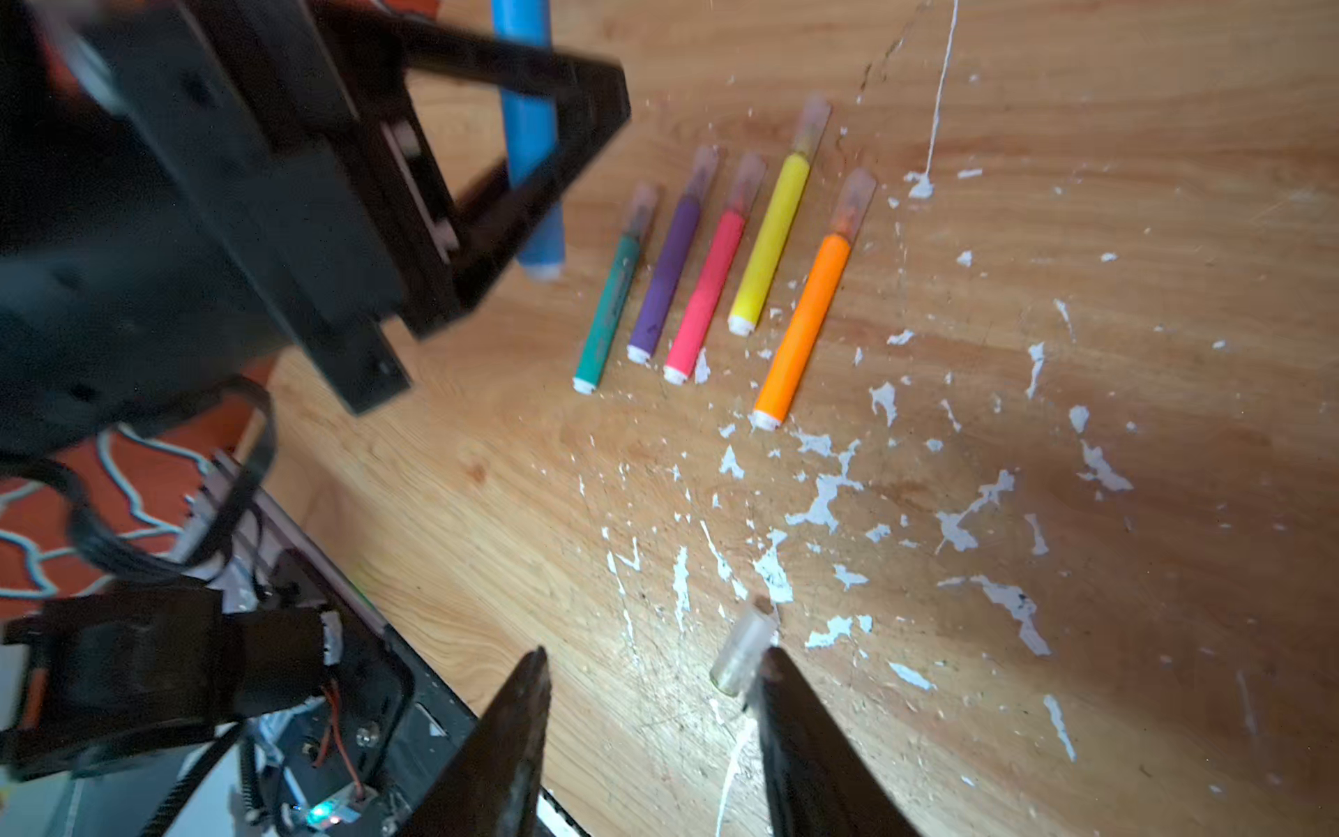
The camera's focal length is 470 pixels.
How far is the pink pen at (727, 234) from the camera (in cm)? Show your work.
Real size: about 13.6 cm
Opposite edges: (672, 383), (757, 154)
Size in the image = sqrt((757 - 672)^2 + (383 - 154)^2) = 244 px
Depth = focal length * real size / size in the image = 470 * 13.6 / 244 = 26.2 cm
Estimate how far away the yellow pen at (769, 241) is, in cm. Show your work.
Real size: about 14.1 cm
Opposite edges: (737, 335), (820, 96)
Size in the image = sqrt((820 - 737)^2 + (335 - 96)^2) = 253 px
Depth = focal length * real size / size in the image = 470 * 14.1 / 253 = 26.2 cm
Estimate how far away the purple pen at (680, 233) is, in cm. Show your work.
Real size: about 13.6 cm
Opposite edges: (636, 362), (710, 146)
Size in the image = sqrt((710 - 636)^2 + (362 - 146)^2) = 228 px
Depth = focal length * real size / size in the image = 470 * 13.6 / 228 = 28.0 cm
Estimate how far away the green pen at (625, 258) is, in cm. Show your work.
Real size: about 13.7 cm
Opposite edges: (582, 392), (650, 184)
Size in the image = sqrt((650 - 582)^2 + (392 - 184)^2) = 219 px
Depth = focal length * real size / size in the image = 470 * 13.7 / 219 = 29.4 cm
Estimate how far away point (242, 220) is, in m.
0.080
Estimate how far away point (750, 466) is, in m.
0.243
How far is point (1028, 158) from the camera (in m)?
0.219
